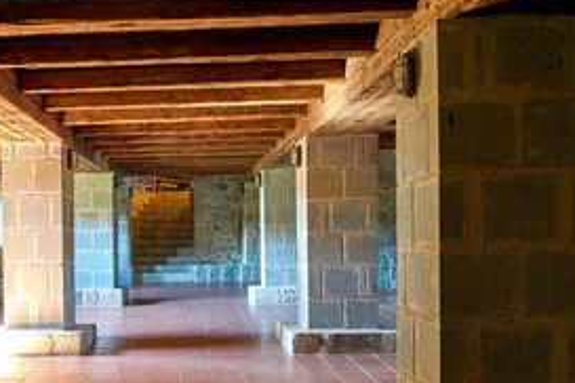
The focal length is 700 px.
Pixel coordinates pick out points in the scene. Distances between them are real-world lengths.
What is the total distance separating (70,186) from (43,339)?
5.29 feet

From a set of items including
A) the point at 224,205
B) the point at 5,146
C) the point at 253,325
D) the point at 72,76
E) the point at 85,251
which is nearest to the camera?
the point at 72,76

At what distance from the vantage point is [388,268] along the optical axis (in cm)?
1368

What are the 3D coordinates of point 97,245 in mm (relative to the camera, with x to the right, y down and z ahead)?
(-2872, 802, 10263)

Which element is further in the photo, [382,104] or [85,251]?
[85,251]

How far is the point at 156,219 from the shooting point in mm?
18934

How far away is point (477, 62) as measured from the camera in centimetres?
299

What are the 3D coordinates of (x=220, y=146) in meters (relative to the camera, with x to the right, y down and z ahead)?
(-0.82, -0.53, 8.37)

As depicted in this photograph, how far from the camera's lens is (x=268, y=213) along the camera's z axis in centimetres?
1079

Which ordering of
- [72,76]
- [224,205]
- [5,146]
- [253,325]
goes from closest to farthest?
1. [72,76]
2. [5,146]
3. [253,325]
4. [224,205]

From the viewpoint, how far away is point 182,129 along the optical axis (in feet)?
22.4

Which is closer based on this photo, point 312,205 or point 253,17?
point 253,17

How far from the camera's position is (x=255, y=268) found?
52.4ft

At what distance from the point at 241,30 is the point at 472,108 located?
1.40m

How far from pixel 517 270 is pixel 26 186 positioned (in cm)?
483

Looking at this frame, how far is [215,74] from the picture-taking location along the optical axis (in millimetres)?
4370

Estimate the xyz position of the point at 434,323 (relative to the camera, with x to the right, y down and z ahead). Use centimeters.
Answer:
(58, 54, 291)

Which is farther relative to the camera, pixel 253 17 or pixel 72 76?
pixel 72 76

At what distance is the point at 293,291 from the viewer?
10.7 meters

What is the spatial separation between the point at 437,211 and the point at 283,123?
4.09m

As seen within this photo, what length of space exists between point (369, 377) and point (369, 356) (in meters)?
0.88

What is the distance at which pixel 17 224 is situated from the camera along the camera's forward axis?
20.9 feet

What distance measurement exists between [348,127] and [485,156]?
3.19 m
